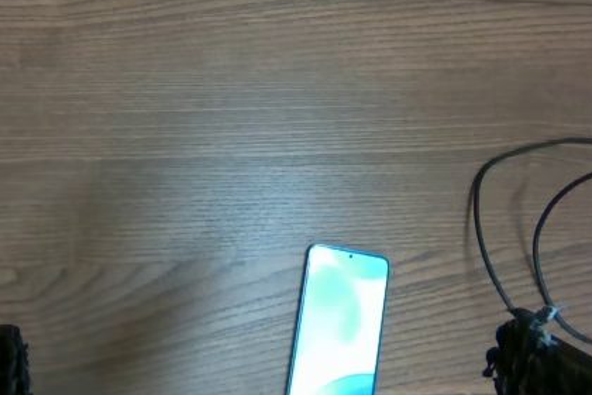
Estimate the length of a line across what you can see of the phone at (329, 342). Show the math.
Real size ≈ 7.5 cm
Edge pixels: (294, 337), (378, 350)
Size in pixels = √((378 − 294)² + (350 − 337)²) = 85 px
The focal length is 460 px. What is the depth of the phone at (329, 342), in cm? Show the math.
Depth = focal length × real size ÷ size in pixels = 460 × 7.5 ÷ 85 = 40.6 cm
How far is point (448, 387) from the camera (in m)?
0.409
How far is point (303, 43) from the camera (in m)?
0.436
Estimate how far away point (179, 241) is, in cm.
39.2
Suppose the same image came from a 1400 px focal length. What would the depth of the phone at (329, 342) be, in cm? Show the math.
Depth = focal length × real size ÷ size in pixels = 1400 × 7.5 ÷ 85 = 123.5 cm
